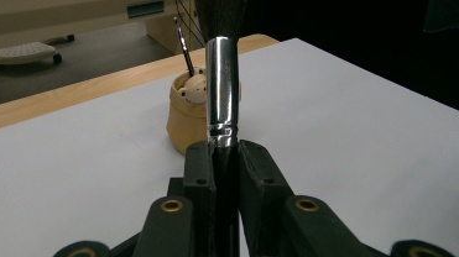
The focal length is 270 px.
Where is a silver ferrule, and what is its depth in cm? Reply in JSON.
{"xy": [220, 46], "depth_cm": 9.3}
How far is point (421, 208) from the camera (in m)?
0.274
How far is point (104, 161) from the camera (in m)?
0.310
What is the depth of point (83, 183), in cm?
28.5
